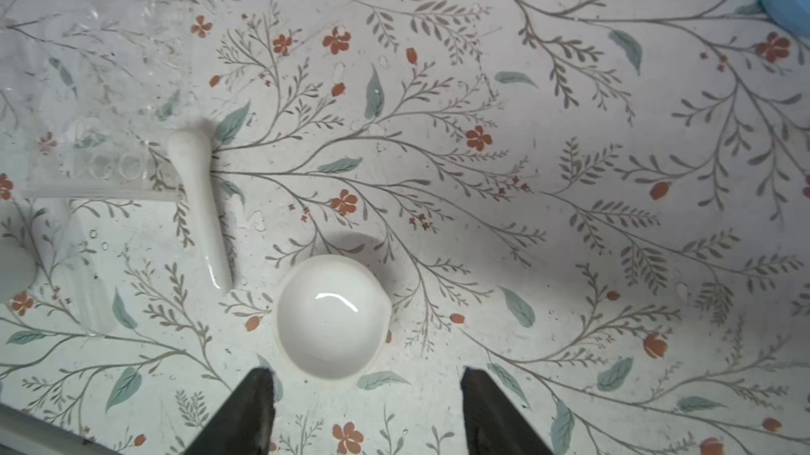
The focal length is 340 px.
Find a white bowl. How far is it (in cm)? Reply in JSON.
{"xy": [332, 303], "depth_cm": 20.6}
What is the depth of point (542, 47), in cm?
20.1
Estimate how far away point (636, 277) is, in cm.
19.0
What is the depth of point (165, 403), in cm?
21.9
